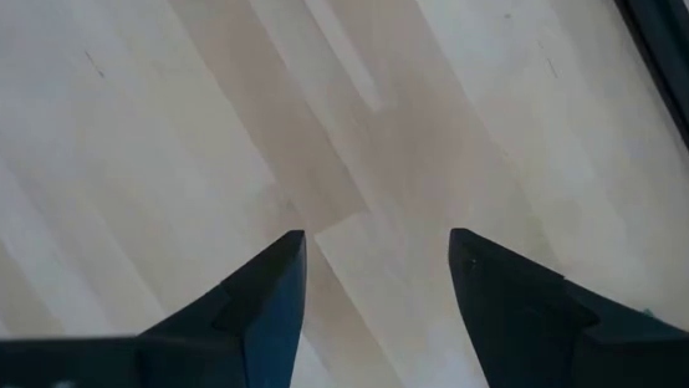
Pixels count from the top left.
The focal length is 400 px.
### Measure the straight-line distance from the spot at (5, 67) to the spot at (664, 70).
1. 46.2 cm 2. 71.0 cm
1

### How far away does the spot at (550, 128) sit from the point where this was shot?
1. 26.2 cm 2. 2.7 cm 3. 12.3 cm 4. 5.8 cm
1

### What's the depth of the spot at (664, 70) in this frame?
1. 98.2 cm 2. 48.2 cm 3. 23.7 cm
3

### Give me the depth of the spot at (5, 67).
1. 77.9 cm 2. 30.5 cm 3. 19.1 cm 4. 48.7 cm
2

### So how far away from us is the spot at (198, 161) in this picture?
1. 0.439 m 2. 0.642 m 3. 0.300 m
3

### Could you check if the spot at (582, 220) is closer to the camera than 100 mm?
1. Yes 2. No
2

